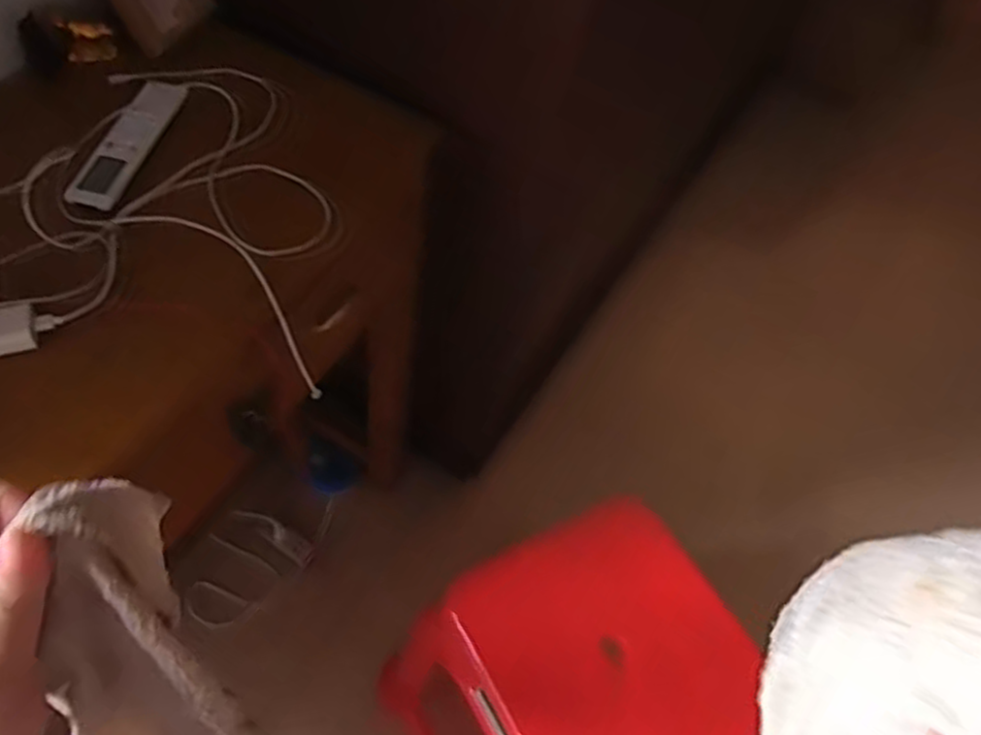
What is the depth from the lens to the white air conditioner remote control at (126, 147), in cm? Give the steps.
Edges: (172, 83), (85, 208)
True span parallel to the image plane ~ 15.9 cm
Span in the image = sqrt((172 - 85)**2 + (208 - 83)**2) = 152 px
Focal length ~ 780 px
Depth = focal length * true span / span in the image = 780 * 15.9 / 152 = 81.6 cm
